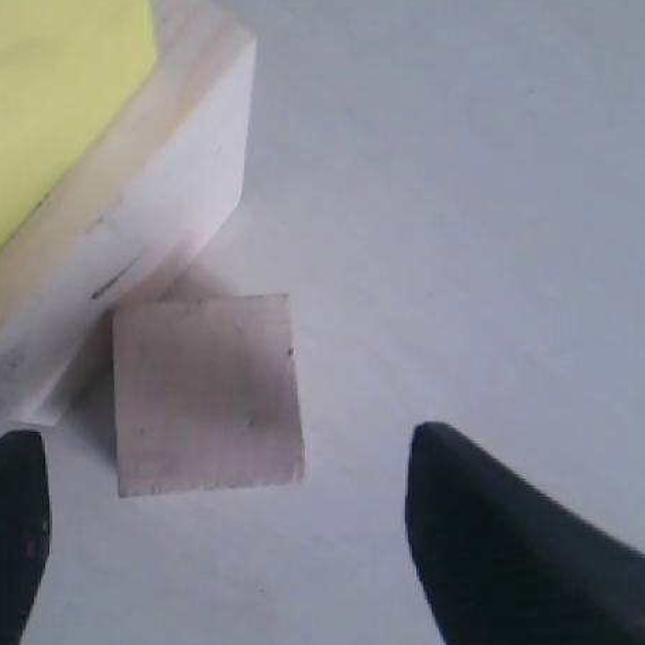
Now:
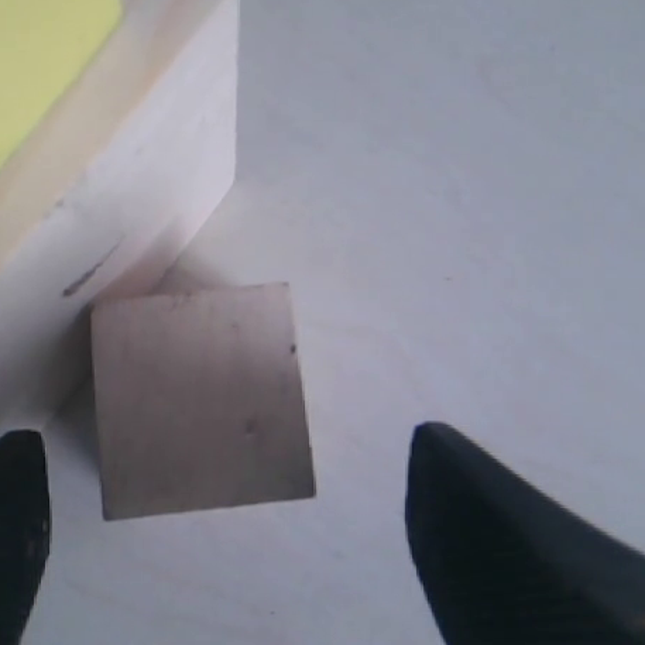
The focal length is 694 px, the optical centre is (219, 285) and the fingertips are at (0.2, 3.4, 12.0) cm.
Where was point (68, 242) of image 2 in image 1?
[101, 252]
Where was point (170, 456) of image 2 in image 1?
[179, 442]
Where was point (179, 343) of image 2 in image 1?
[190, 344]
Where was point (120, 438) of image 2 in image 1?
[135, 424]
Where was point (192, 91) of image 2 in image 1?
[212, 125]
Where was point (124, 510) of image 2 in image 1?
[137, 488]
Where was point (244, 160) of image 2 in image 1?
[249, 181]
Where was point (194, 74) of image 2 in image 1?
[215, 111]
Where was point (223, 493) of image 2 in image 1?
[225, 476]
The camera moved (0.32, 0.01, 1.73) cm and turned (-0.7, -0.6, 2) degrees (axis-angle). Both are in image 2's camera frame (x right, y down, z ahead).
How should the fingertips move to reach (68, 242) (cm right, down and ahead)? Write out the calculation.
Same point in image 1: (101, 252)
Lens distortion: small
Corrected for the turn = (101, 252) rotated by (0.7, 0.6, -2) degrees = (107, 248)
Disparity in x = 107 − 68 = 39 px
Pixels from centre = 107 − 219 = -112 px
Depth = (focal length × move right − pixels from centre × move ahead) / disparity = (694 × 0.32 − (-112) × 1.73) / 39 = (222.08 − (-193.76)) / 39 = 415.84 / 39 = 10.7 cm
Right of the camera = (x − centre x) × depth / focal length = (68 − 219) × 10.7 / 694 = -2.3 cm
Down from the camera = (y − centre y) × depth / focal length = (242 − 285) × 10.7 / 694 = -0.7 cm
From the fingertips = (right, down, depth) − fingertips = (-2.3, -0.7, 10.7) − (0.2, 3.4, 12.0) = (-2.5, -4.1, -1.3) cm
Would closing now pinch that exact spot? no
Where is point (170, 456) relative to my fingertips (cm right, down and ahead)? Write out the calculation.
Same point in image 1: (179, 442)
Lens distortion: small
Corrected for the turn = (179, 442) rotated by (0.7, 0.6, -2) degrees = (192, 434)
Disparity in x = 192 − 170 = 22 px
Pixels from centre = 192 − 219 = -27 px
Depth = (focal length × move right − pixels from centre × move ahead) / disparity = (694 × 0.32 − (-27) × 1.73) / 22 = (222.08 − (-46.71)) / 22 = 268.79 / 22 = 12.2 cm
Right of the camera = (x − centre x) × depth / focal length = (170 − 219) × 12.2 / 694 = -0.9 cm
Down from the camera = (y − centre y) × depth / focal length = (456 − 285) × 12.2 / 694 = 3.0 cm
From the fingertips = (right, down, depth) − fingertips = (-0.9, 3.0, 12.2) − (0.2, 3.4, 12.0) = (-1.1, -0.4, 0.2) cm
Would closing now pinch that exact spot? yes
